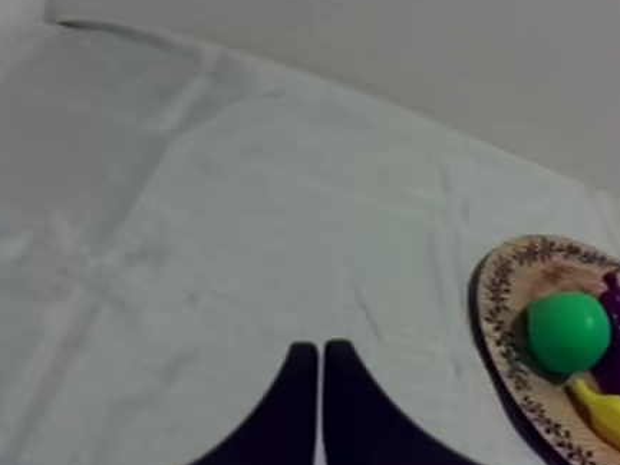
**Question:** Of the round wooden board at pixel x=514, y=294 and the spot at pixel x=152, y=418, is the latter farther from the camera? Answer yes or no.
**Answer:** No

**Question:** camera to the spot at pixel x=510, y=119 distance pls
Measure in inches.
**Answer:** 25.3

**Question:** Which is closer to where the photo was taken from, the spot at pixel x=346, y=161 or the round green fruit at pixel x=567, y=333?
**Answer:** round green fruit at pixel x=567, y=333

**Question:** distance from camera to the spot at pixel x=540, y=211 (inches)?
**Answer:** 22.7

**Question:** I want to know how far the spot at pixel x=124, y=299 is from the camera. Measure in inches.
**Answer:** 14.0

